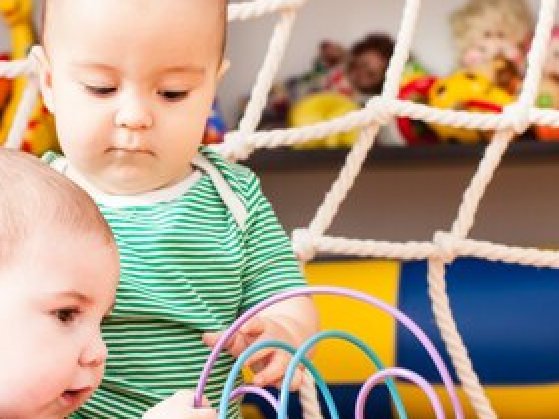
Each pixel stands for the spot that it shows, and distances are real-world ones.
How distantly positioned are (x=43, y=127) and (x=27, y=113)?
2.16 ft

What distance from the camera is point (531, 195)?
2.28m

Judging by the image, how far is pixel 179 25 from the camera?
0.94 metres

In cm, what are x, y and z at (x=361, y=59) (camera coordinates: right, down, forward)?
(12, -22, 224)

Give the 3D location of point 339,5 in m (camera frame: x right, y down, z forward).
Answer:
(0.09, -0.30, 2.31)

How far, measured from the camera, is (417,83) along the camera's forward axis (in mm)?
2059

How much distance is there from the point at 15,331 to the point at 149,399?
225 millimetres

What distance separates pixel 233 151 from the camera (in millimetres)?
1305

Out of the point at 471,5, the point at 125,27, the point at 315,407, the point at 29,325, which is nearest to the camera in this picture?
the point at 29,325

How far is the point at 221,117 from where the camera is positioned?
220 cm

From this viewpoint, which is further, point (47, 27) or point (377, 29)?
point (377, 29)

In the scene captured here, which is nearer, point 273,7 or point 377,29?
point 273,7

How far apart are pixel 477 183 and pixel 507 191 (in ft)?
3.34

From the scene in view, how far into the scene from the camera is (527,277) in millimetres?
1995

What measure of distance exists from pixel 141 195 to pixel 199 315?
9 cm

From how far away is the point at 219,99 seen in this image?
7.55ft

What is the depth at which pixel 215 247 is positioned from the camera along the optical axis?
41.4 inches

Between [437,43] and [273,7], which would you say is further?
[437,43]

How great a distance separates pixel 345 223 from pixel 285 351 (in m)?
1.39

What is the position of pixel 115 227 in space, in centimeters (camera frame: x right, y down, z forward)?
(-11, 1, 103)

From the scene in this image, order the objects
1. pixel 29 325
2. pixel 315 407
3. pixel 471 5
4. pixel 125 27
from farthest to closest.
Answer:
pixel 471 5
pixel 315 407
pixel 125 27
pixel 29 325

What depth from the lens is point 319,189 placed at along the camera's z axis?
90.5 inches

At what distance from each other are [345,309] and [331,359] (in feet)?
0.23
